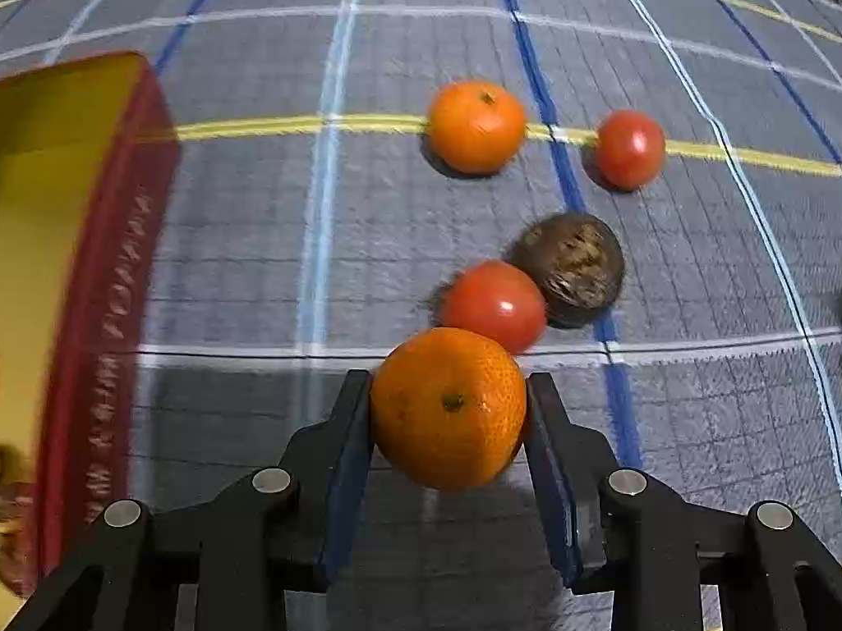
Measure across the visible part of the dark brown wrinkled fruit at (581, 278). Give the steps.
Actual size: about 3.9 cm
Edges: (542, 219), (605, 314)
Size in pixels = sqrt((605 - 542)^2 + (314 - 219)^2) = 114 px
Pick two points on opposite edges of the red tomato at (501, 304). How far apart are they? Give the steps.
Actual size: about 3.2 cm
Edges: (448, 283), (546, 323)
Size in pixels = sqrt((546 - 448)^2 + (323 - 283)^2) = 106 px
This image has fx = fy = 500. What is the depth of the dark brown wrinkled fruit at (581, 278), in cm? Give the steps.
Distance from the camera = focal length * actual size / size in pixels = 500 * 3.9 / 114 = 17.1 cm
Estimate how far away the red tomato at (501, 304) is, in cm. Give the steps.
Distance from the camera = focal length * actual size / size in pixels = 500 * 3.2 / 106 = 15.1 cm
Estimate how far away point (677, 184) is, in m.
0.22
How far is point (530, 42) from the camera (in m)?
0.27
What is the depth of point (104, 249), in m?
0.13
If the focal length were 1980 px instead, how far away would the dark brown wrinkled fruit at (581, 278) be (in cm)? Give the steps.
Distance from the camera = focal length * actual size / size in pixels = 1980 * 3.9 / 114 = 67.7 cm
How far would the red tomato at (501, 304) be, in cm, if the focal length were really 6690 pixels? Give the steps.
Distance from the camera = focal length * actual size / size in pixels = 6690 * 3.2 / 106 = 202.0 cm
